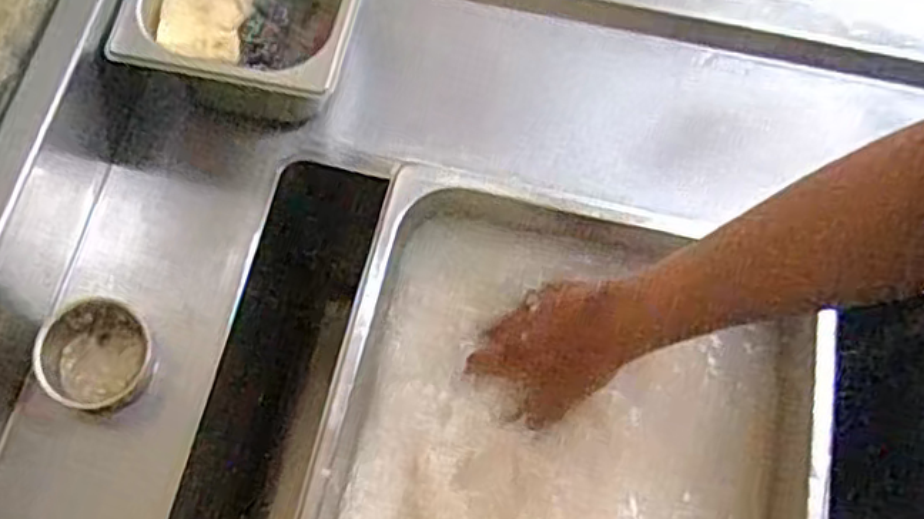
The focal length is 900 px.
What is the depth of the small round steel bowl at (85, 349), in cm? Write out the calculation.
Edges: (31, 358), (154, 358)
Real span ≈ 8.3 cm
Span in the image = 154 − 31 = 123 px
Distance = focal length × real span ÷ span in the image = 900 × 8.3 ÷ 123 = 60.7 cm
